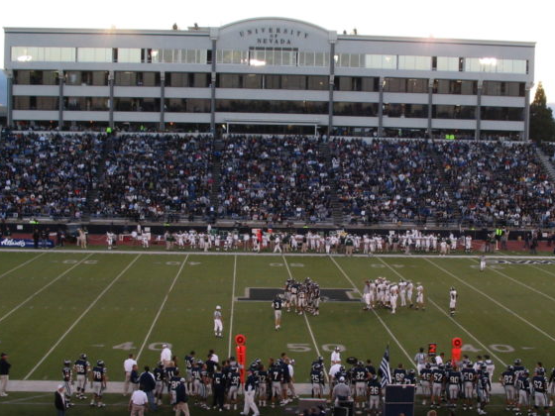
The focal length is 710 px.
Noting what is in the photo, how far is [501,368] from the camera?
20088 millimetres

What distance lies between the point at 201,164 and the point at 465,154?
2153 cm

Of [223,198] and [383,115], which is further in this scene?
[383,115]

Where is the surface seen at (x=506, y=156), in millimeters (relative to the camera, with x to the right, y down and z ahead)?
(18747, -4171, 57665)

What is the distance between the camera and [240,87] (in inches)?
2435

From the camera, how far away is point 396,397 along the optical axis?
15.8m

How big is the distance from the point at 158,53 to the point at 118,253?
91.4 ft

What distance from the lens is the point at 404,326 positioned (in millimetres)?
24371

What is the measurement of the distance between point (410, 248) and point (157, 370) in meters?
27.7

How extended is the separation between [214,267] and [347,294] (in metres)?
8.38

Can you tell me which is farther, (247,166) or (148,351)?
(247,166)

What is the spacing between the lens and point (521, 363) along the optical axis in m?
20.4

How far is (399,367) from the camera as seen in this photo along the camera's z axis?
672 inches

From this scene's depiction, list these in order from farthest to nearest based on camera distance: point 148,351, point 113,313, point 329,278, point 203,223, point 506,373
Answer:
point 203,223, point 329,278, point 113,313, point 148,351, point 506,373

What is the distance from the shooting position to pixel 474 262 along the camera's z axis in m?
38.6

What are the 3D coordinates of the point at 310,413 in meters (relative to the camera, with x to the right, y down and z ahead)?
(0.67, 4.13, 14.28)

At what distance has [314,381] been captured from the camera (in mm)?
17218

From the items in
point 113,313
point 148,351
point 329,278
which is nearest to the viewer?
point 148,351

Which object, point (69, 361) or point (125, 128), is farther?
point (125, 128)

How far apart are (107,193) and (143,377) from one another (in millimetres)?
34523

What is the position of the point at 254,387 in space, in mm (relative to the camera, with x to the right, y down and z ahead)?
(-543, 4202, 16627)

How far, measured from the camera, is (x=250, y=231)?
44.7 m

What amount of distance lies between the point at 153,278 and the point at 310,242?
12.1m
